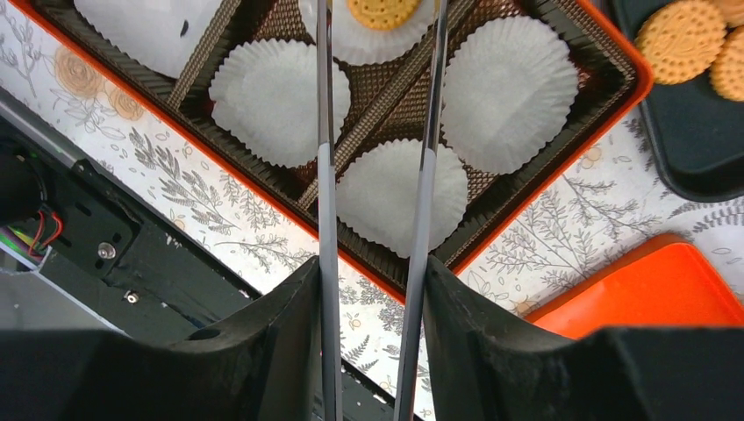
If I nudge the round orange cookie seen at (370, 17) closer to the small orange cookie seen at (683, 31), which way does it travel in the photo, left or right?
right
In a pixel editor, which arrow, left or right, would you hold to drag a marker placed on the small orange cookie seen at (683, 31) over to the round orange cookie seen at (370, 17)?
left
